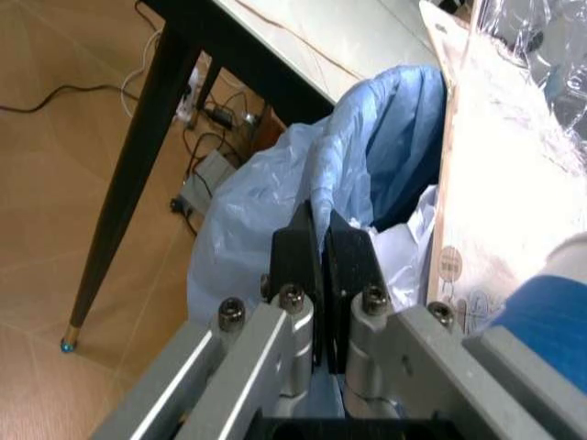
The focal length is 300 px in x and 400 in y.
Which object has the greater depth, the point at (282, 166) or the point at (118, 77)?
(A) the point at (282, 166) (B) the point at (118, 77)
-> B
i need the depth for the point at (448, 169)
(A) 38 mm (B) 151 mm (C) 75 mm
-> B
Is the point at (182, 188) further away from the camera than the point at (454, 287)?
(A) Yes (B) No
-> A
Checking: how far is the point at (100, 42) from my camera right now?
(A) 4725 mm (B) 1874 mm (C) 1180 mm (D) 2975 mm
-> C
